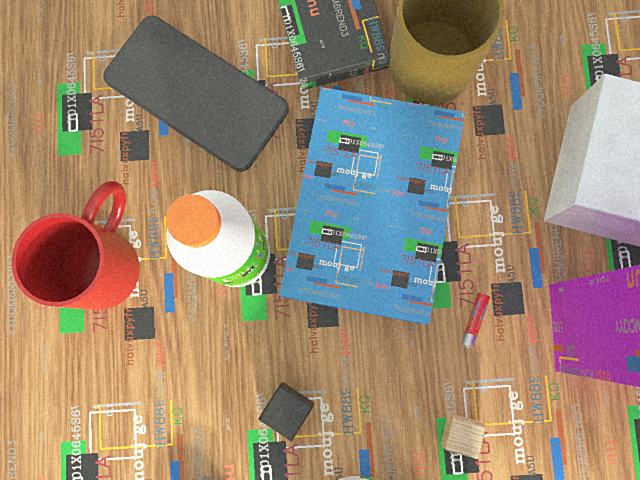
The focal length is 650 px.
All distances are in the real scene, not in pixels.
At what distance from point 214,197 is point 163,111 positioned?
0.566ft

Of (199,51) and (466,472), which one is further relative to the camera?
(199,51)

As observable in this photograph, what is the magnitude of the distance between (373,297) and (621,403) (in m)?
0.215

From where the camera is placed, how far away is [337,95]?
533mm

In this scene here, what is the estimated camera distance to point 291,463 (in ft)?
1.696

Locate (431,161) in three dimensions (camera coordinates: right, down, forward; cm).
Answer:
(9.0, -6.3, 52.4)

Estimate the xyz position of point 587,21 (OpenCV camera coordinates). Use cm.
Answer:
(23.0, -18.8, 56.0)

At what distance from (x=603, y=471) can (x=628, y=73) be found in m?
0.328

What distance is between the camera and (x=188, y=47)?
55.9 cm

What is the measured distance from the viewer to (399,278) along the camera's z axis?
51.1 cm

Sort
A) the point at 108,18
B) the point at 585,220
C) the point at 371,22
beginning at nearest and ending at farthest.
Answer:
the point at 585,220 → the point at 371,22 → the point at 108,18

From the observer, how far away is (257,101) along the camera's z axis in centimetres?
55.0

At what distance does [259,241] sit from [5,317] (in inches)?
9.35

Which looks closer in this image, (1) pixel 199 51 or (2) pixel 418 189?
(2) pixel 418 189

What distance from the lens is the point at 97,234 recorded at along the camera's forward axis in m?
0.463

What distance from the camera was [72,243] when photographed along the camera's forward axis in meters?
0.539

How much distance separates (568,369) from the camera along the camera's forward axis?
490mm
